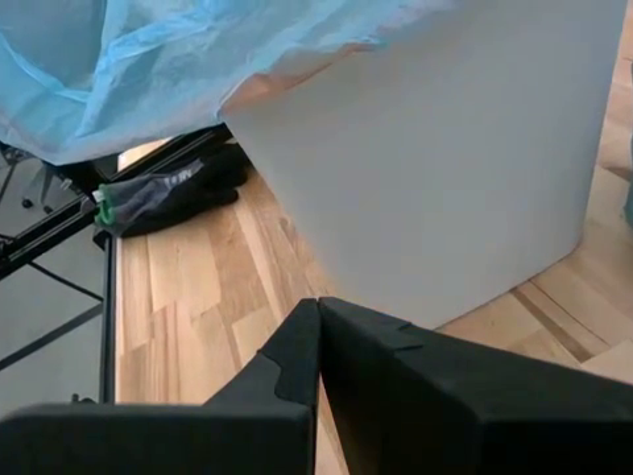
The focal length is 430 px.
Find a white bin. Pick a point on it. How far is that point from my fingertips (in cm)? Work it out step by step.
Where the fingertips would meet: pixel (317, 313), depth ≈ 10.9 cm
White bin: pixel (422, 153), depth ≈ 21.4 cm
Ahead = object depth − fingertip depth = 21.4 − 10.9 = 10.5 cm
Right of the fingertips ≈ 6.3 cm
Down from the fingertips ≈ -6.2 cm
Total distance = √(ahead² + right² + down²) = √(10.5² + 6.3² + (-6.2)²) = 13.7 cm
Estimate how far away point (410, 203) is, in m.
0.234
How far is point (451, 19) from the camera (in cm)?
17.5
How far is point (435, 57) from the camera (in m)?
0.184
